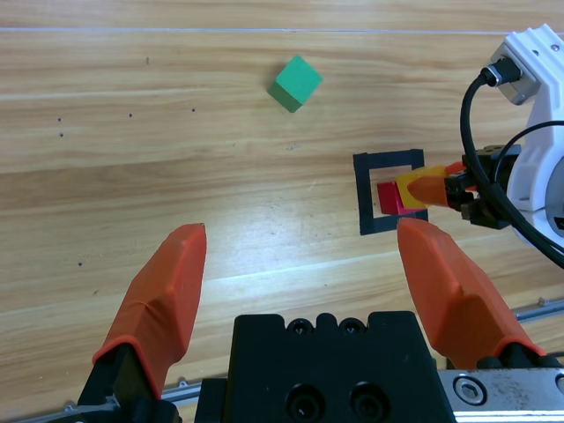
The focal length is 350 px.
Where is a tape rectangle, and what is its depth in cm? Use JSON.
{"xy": [365, 193], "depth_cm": 44.1}
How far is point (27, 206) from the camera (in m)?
0.351
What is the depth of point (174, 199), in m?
0.385
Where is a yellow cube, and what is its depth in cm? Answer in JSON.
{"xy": [404, 190], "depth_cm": 39.6}
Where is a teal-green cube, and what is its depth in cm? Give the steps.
Pixel: (297, 82)
Endpoints: (278, 102), (310, 66)
Span in pixels = √((310 - 278)² + (102 - 66)²) = 48 px
True span ≈ 5.4 cm
Distance from the camera = focal length · true span / span in pixels = 350 · 5.4 / 48 = 39.4 cm
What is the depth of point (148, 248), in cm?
38.0
